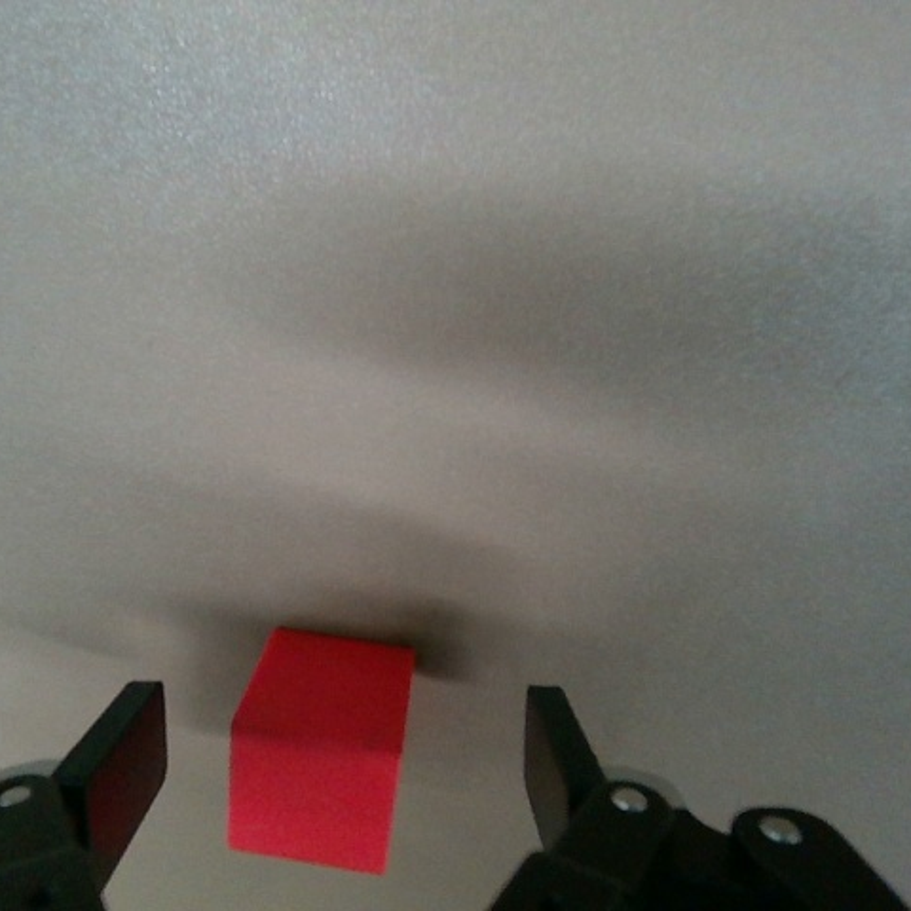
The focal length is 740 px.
Would a ruler show the red cube as wider than 2 cm? Write 1 for yes and 0 for no.
1
